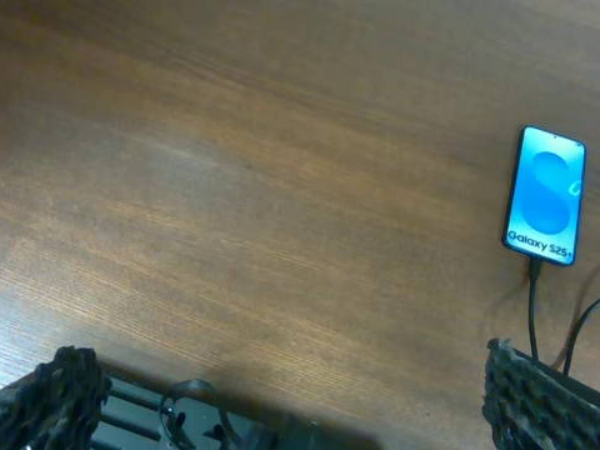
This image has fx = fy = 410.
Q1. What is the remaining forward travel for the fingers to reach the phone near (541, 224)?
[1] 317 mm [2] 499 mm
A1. [1] 317 mm

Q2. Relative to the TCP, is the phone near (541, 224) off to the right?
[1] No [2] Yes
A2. [2] Yes

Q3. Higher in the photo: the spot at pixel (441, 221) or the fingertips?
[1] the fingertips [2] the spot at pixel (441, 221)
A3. [2] the spot at pixel (441, 221)

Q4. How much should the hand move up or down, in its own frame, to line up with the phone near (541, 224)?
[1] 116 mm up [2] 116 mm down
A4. [2] 116 mm down

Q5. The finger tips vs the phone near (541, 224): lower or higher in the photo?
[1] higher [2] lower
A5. [2] lower

